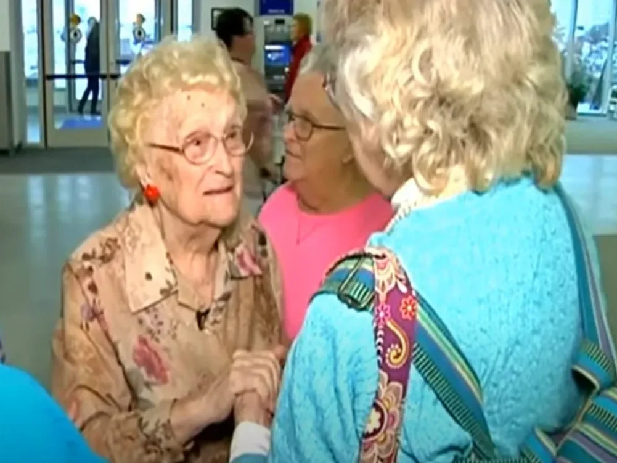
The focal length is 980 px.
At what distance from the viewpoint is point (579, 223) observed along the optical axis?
4.67 ft

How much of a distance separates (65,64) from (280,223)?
12425mm

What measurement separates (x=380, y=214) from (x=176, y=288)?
756 millimetres

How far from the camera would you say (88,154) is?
13.2 meters

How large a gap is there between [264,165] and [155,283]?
7.60 feet

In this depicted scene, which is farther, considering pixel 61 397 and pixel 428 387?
pixel 61 397

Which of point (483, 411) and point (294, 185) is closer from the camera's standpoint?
point (483, 411)

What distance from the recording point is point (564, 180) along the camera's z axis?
11137 mm

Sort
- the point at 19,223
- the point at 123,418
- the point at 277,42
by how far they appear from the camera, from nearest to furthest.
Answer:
the point at 123,418, the point at 19,223, the point at 277,42

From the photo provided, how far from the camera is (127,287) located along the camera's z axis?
1.93 metres

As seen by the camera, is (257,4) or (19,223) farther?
(257,4)

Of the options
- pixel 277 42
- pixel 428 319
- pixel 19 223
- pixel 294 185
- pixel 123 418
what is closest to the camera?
pixel 428 319

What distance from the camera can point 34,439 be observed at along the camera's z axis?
87cm

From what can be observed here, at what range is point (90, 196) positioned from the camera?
9.46m

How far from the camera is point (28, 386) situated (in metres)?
0.88

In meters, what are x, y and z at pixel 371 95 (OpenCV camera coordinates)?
(0.08, -0.18, 1.31)

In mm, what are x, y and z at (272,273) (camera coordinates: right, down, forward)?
(-79, 93, 2166)

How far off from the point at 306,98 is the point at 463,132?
124 centimetres

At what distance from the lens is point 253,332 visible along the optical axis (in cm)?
208

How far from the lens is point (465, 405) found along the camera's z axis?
126 centimetres

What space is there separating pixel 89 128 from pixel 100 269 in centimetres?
1273

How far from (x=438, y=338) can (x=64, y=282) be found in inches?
36.8

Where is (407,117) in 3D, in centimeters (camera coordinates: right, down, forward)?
(13, -15, 129)
